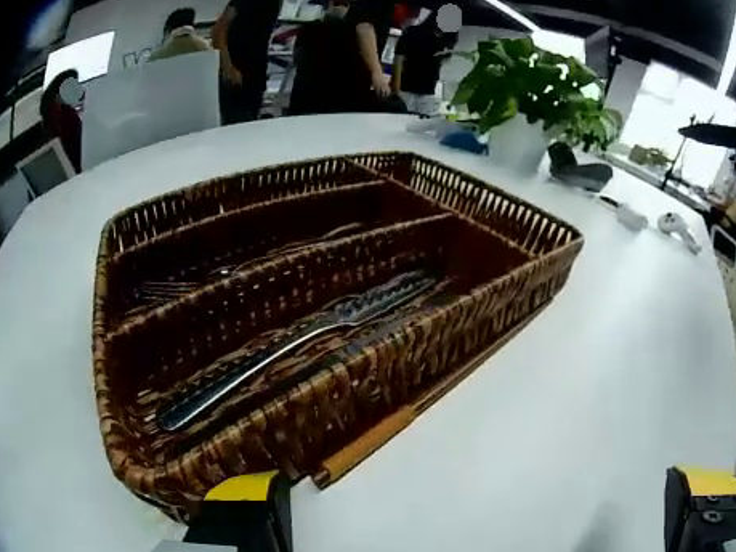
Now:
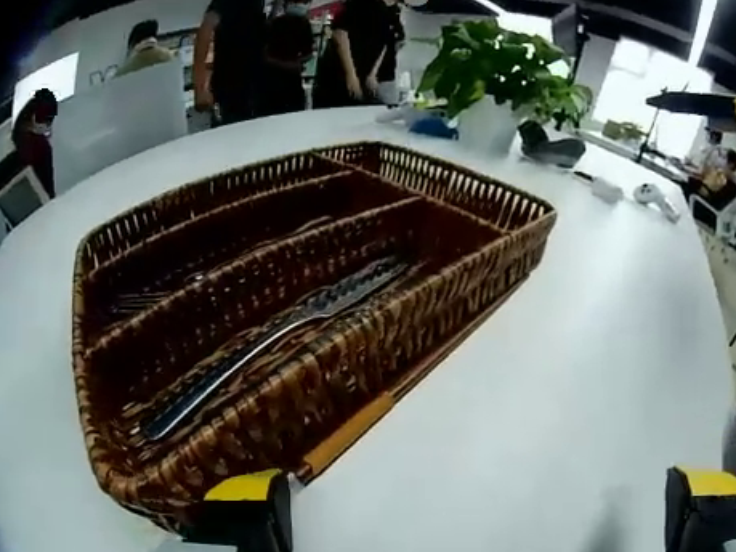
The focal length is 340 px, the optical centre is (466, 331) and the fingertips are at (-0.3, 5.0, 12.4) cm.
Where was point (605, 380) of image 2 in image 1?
[620, 406]
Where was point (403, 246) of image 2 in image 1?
[432, 261]
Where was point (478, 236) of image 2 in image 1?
[507, 258]
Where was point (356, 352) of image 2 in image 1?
[385, 365]
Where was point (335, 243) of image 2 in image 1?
[366, 252]
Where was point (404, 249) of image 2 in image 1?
[433, 264]
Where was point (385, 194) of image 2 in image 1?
[417, 208]
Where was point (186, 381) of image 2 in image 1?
[206, 375]
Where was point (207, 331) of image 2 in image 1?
[232, 327]
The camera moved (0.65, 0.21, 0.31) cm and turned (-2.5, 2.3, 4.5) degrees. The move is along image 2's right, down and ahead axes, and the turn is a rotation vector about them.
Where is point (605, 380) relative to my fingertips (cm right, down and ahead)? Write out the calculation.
In image 1: (620, 406)
Lens distortion: too large to triangulate
Estimated depth ≈ 21.3 cm
Right of the camera ≈ 9.3 cm
Down from the camera ≈ 3.3 cm
Offset = (right, down, depth) - fingertips = (9.3, 3.3, 21.3) - (-0.3, 5.0, 12.4) = (9.6, -1.7, 8.9) cm
Between the fingers? no
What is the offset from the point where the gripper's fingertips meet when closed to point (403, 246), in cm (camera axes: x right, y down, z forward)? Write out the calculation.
In image 1: (432, 261)
Lens distortion: small
Without the rotation = (432, 261) rotated by (2.5, -2.3, -4.5) degrees = (412, 248)
Shift in x = 412 - 403 = 9 px, too small to triangulate
Estimated depth ≈ 25.9 cm
Right of the camera ≈ -5.0 cm
Down from the camera ≈ -6.7 cm
Offset = (right, down, depth) - fingertips = (-5.0, -6.7, 25.9) - (-0.3, 5.0, 12.4) = (-4.7, -11.7, 13.5) cm
Between the fingers? no
